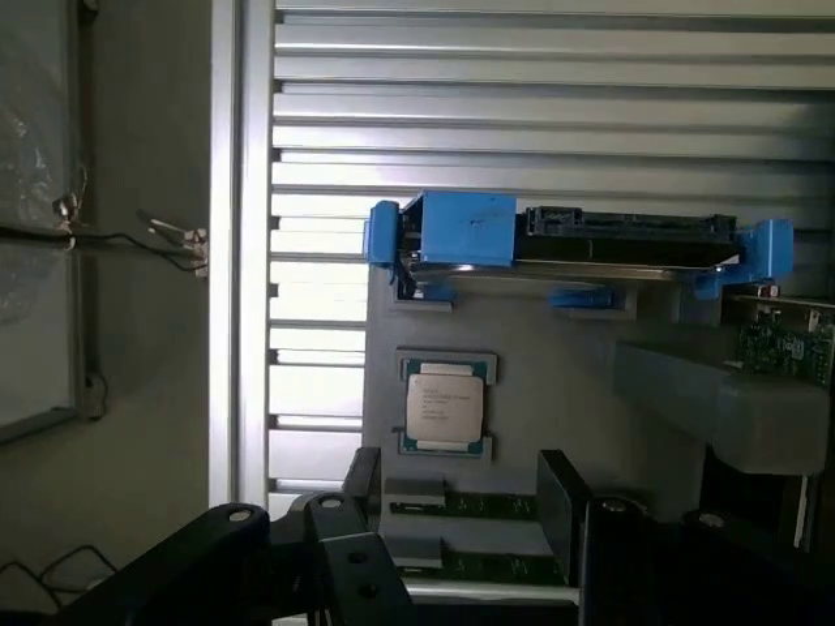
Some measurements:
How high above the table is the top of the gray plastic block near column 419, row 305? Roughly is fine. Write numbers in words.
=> Five centimetres
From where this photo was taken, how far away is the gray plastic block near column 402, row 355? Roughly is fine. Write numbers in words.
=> Twenty-nine centimetres
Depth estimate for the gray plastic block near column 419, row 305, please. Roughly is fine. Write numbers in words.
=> Twenty-six centimetres
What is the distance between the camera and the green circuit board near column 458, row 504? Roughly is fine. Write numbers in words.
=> Twenty-nine centimetres
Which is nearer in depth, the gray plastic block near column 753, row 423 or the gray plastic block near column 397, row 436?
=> The gray plastic block near column 753, row 423
